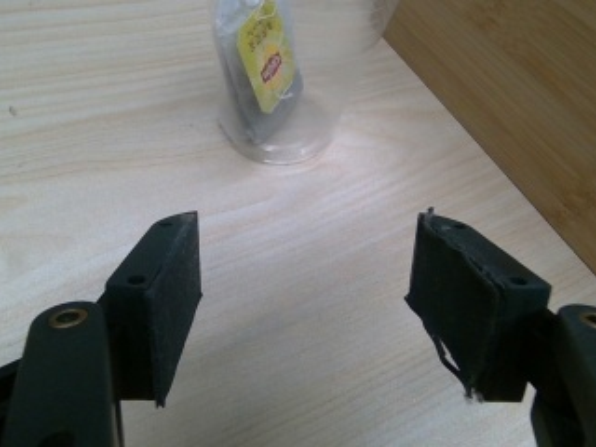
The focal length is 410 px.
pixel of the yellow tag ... 269,58
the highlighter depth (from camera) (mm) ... not found
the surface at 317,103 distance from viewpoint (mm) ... 171
